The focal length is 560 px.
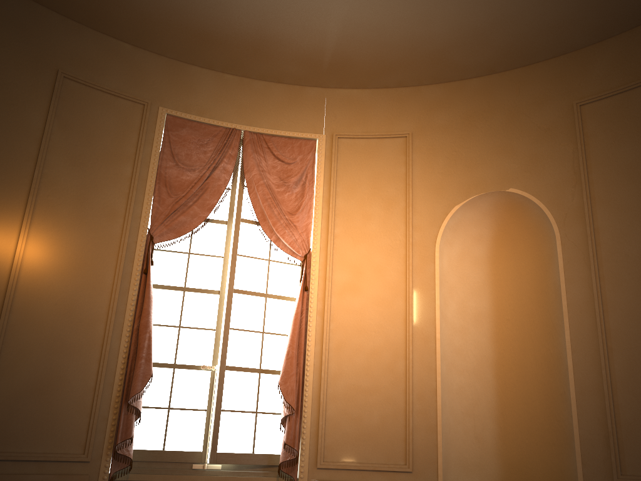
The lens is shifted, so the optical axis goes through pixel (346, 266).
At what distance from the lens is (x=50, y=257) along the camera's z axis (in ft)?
12.8

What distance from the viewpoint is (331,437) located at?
13.6 ft

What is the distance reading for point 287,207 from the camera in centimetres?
473

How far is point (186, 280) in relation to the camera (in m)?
4.55

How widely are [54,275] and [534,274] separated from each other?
366 cm

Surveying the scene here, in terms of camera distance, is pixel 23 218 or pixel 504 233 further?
pixel 504 233

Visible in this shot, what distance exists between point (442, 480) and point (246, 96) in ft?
11.7

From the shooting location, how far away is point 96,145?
4289 millimetres

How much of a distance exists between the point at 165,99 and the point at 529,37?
3021 mm

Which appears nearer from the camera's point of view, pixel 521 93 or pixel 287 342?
pixel 287 342

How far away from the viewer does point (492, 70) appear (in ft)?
15.8

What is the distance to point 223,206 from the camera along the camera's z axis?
4814 mm

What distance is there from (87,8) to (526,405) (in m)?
4.59

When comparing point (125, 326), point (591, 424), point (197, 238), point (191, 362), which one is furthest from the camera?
point (197, 238)

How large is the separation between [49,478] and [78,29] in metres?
3.37

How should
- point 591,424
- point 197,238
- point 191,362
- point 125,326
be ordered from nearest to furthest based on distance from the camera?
point 591,424
point 125,326
point 191,362
point 197,238

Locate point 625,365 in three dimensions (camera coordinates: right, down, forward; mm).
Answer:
(1851, 659, 3685)

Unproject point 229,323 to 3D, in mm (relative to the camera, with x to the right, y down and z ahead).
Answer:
(-926, 455, 4404)

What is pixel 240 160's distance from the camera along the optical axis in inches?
188

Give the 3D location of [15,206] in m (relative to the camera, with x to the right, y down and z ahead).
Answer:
(-2.29, -0.41, 3.84)

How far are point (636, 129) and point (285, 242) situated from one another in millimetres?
2794

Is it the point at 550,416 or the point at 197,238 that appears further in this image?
the point at 197,238

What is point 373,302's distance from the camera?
14.6 ft
